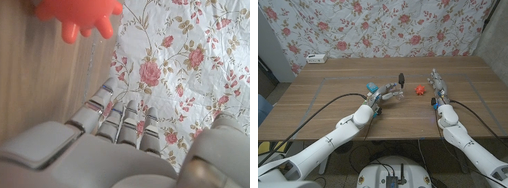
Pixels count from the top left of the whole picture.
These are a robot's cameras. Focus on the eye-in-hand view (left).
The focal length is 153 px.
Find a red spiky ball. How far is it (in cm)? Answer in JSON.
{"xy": [78, 5], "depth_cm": 9.3}
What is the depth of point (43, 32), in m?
0.122
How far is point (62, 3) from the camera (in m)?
0.091
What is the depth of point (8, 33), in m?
0.090
